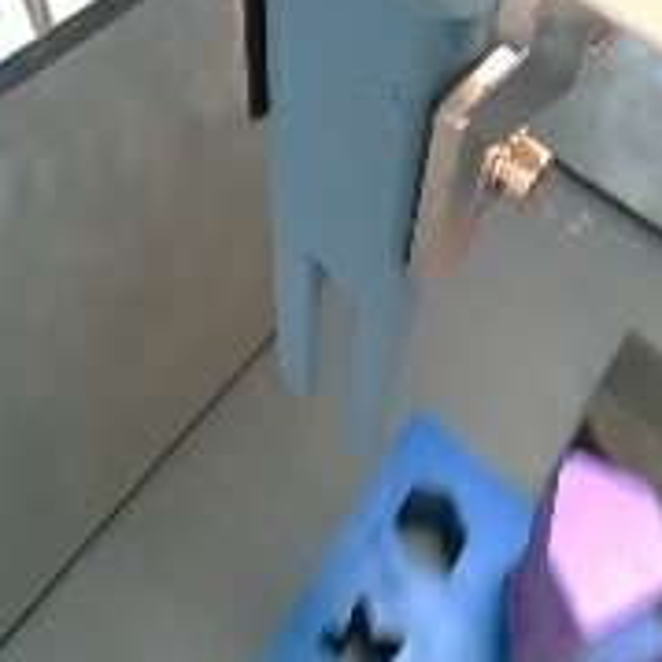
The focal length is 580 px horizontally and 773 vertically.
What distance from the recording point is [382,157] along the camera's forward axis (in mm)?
145

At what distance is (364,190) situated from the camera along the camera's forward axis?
0.518 ft

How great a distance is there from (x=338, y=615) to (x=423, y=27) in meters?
0.272

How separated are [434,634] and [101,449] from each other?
22.9cm

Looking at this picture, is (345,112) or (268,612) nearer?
(345,112)

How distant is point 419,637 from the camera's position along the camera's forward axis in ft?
1.070

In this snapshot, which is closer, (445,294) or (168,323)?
(168,323)

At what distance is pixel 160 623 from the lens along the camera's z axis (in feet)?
1.222

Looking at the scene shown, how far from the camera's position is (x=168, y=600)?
14.90 inches

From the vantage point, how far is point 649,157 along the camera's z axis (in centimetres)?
51.6

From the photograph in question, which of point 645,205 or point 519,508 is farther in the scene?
point 645,205

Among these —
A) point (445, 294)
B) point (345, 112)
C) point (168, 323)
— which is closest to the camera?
point (345, 112)

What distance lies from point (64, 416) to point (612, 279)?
0.441 metres

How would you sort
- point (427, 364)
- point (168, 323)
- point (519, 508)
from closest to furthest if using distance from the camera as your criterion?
point (519, 508)
point (168, 323)
point (427, 364)

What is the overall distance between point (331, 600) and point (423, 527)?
88 millimetres

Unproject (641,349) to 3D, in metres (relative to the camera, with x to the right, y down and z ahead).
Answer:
(0.227, 0.010, 0.431)

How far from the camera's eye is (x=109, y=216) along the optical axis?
1.259 ft

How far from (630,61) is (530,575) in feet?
1.346

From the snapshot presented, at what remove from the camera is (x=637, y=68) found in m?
0.518

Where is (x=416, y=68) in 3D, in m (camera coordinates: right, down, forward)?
(0.018, -0.042, 0.122)

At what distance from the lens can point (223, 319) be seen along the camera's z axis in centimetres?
43.5

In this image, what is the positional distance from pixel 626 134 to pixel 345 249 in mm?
449

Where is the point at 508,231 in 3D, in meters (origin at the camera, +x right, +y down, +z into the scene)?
(0.159, -0.068, 0.523)
